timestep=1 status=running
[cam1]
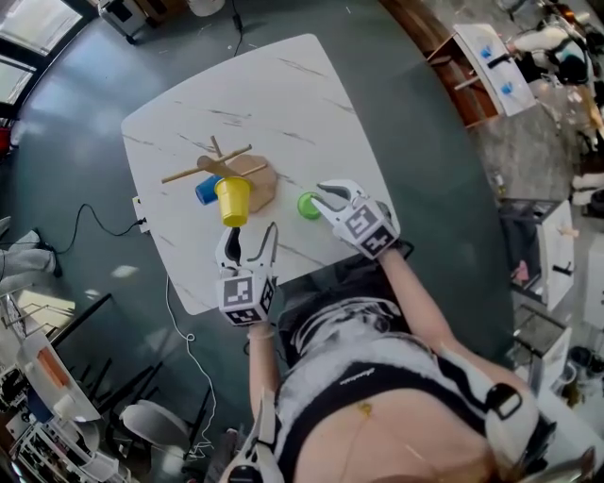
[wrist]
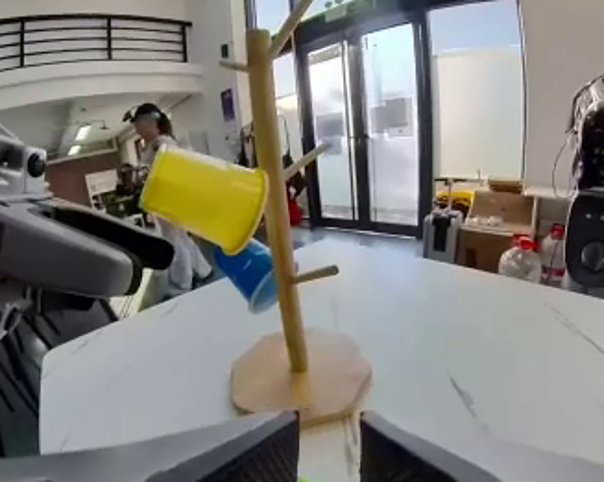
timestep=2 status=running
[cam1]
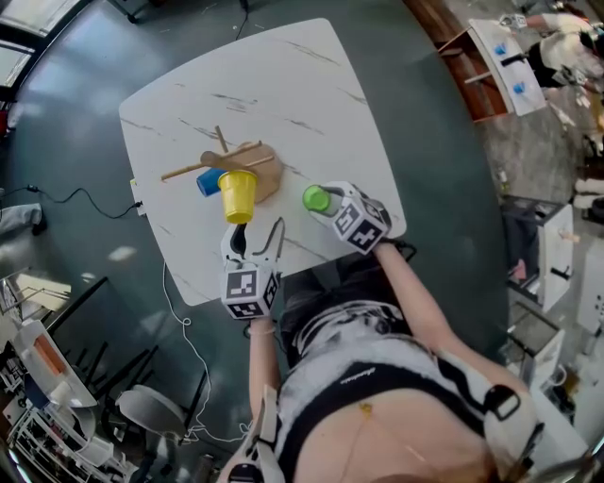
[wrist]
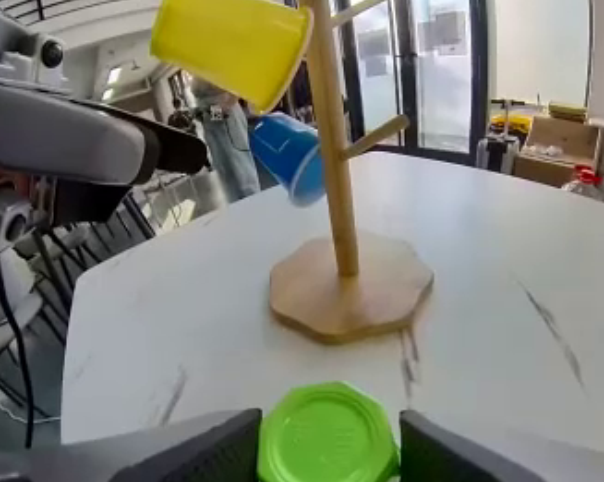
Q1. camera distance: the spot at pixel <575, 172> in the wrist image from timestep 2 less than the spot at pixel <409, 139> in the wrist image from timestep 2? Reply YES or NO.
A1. YES

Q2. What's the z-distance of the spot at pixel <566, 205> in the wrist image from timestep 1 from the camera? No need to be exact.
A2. The camera sees the spot at pixel <566, 205> in the wrist image from timestep 1 at a depth of 5 feet.

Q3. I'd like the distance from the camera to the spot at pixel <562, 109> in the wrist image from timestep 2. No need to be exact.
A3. From where the picture was taken, the spot at pixel <562, 109> in the wrist image from timestep 2 is about 4 feet away.

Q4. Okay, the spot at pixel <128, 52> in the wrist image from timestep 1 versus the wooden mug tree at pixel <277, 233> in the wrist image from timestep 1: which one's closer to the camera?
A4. Looking at the spot at pixel <128, 52> in the wrist image from timestep 1 and the wooden mug tree at pixel <277, 233> in the wrist image from timestep 1, the camera sits closer to the wooden mug tree at pixel <277, 233> in the wrist image from timestep 1.

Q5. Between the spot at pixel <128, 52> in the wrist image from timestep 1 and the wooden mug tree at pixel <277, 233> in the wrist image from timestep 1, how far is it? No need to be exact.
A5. The 3D distance between the wooden mug tree at pixel <277, 233> in the wrist image from timestep 1 and the spot at pixel <128, 52> in the wrist image from timestep 1 comes to 17 feet.

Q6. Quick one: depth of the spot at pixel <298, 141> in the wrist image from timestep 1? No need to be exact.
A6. The spot at pixel <298, 141> in the wrist image from timestep 1 appears at a camera distance of 12 feet.

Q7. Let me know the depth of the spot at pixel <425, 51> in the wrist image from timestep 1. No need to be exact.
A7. The spot at pixel <425, 51> in the wrist image from timestep 1 has a depth from the camera of 8 feet.

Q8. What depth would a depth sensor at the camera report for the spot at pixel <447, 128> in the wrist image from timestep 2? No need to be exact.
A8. From where the picture was taken, the spot at pixel <447, 128> in the wrist image from timestep 2 is about 9 feet away.

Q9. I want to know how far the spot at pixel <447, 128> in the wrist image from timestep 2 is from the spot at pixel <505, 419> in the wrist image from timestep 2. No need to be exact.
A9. Going straight from the spot at pixel <447, 128> in the wrist image from timestep 2 to the spot at pixel <505, 419> in the wrist image from timestep 2 covers 10 feet.

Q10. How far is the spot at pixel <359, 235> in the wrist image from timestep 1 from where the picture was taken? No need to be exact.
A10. The distance between the lens and the spot at pixel <359, 235> in the wrist image from timestep 1 is 11 feet.

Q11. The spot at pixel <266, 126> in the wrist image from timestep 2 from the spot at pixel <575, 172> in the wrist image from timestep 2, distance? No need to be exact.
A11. Measured point to point, the spot at pixel <266, 126> in the wrist image from timestep 2 and the spot at pixel <575, 172> in the wrist image from timestep 2 are 6 feet apart.

